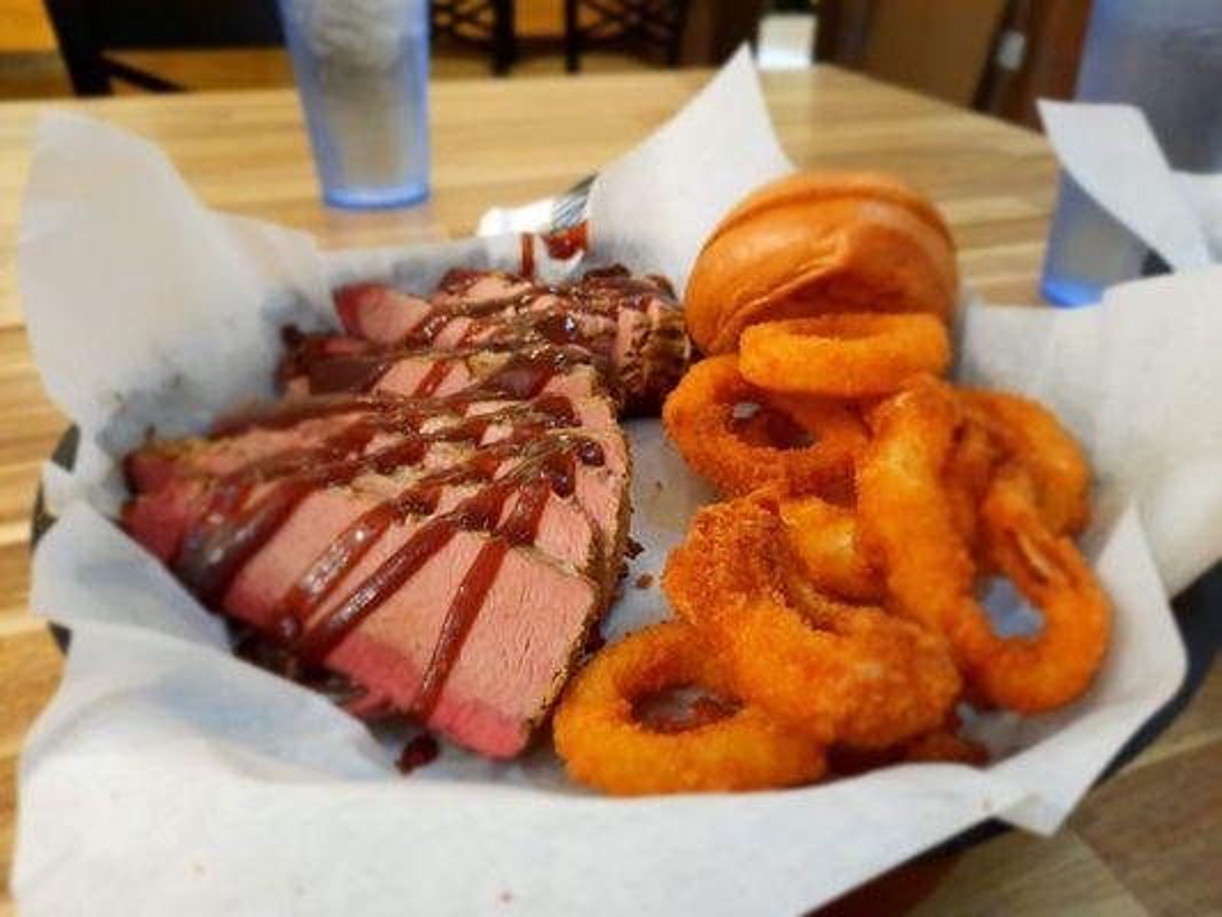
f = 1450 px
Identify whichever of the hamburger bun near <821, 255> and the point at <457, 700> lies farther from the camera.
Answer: The hamburger bun near <821, 255>.
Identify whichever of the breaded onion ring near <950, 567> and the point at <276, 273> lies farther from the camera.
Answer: The point at <276, 273>.
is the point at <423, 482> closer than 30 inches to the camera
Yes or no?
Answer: Yes.
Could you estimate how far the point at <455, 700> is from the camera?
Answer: 16.2 inches.
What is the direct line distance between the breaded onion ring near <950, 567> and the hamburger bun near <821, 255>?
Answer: 5.4 inches.
